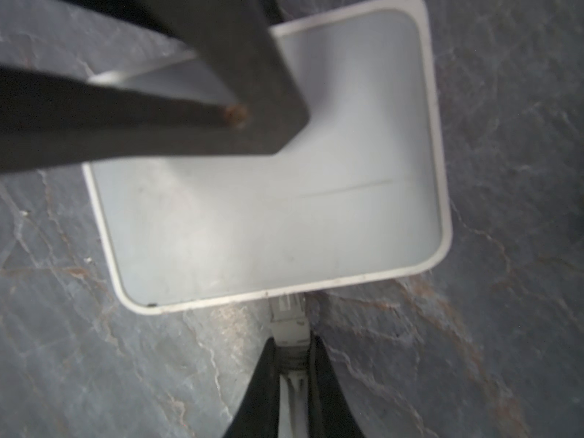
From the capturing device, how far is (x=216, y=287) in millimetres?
97

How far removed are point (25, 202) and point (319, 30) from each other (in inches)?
5.26

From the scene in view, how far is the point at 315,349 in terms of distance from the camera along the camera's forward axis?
0.279 ft

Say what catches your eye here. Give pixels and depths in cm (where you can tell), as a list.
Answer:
- desk [505, 152]: 8.5 cm
- plug [288, 318]

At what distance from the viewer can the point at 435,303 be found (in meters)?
0.093

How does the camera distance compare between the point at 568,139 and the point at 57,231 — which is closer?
the point at 568,139

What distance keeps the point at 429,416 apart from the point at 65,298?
0.513ft

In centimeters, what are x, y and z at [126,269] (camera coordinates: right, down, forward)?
(-6.6, 1.9, 9.9)

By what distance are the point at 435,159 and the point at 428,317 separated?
0.180 feet

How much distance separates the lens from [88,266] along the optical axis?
0.343 ft

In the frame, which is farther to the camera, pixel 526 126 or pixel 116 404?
pixel 116 404

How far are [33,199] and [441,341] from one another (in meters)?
0.173

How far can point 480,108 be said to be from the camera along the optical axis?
84 mm

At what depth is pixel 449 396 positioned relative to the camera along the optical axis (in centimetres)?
9.7

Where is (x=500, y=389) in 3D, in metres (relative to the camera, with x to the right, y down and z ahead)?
(0.078, 0.060, 0.095)

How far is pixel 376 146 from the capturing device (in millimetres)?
82

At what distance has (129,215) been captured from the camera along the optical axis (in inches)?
3.71
